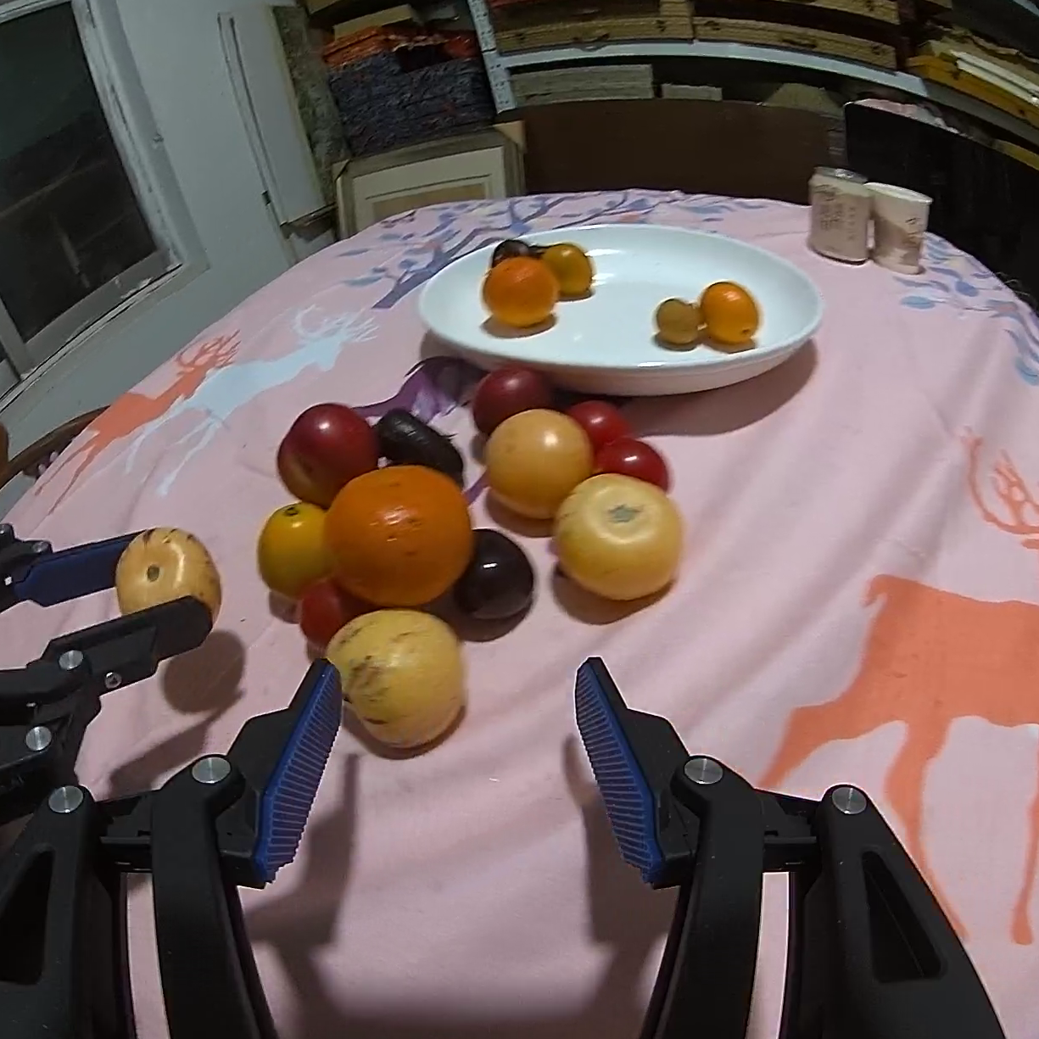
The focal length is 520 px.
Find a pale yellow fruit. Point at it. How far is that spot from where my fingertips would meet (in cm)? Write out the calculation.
Where the fingertips would meet: at (465, 681), depth ≈ 12.9 cm
Pale yellow fruit: at (398, 661), depth ≈ 13.3 cm
Forward = object depth - fingertip depth = 13.3 - 12.9 = 0.4 cm
Right of the fingertips ≈ -1.7 cm
Down from the fingertips ≈ -0.4 cm
Total distance = √(forward² + right² + down²) = √(0.4² + (-1.7)² + (-0.4)²) = 1.8 cm
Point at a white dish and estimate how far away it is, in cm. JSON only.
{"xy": [600, 343], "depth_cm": 27.9}
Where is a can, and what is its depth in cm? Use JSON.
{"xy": [840, 198], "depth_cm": 30.5}
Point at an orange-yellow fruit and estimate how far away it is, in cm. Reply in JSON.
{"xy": [521, 290], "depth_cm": 28.2}
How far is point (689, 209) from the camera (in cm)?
48.0
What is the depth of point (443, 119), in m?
1.227
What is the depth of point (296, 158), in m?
1.296
